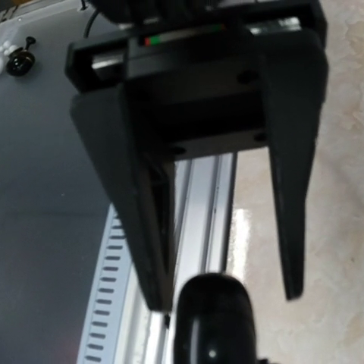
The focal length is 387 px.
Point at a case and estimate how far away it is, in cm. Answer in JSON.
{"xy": [213, 322], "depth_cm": 8.4}
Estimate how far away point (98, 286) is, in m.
0.361
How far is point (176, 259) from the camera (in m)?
0.357
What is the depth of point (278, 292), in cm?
30.9
